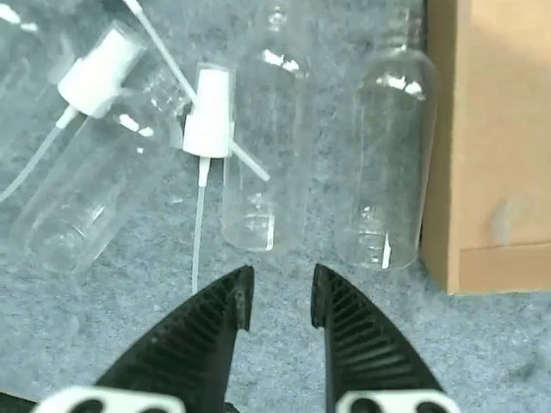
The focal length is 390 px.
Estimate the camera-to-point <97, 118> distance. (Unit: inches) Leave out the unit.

7.8

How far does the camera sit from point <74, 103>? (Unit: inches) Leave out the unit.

7.0

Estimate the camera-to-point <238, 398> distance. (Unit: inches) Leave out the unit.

10.5

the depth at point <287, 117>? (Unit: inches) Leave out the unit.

7.8

